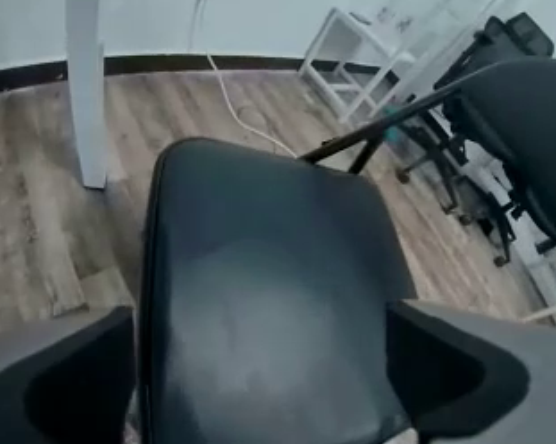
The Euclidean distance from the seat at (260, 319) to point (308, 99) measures 1291 mm.
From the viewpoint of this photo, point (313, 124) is 1220 mm away.
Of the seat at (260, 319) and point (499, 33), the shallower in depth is the seat at (260, 319).
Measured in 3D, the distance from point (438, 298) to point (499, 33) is 1617 mm.
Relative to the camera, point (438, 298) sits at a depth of 1103 mm.
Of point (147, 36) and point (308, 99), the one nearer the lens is point (147, 36).
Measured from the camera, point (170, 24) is 745 mm away.
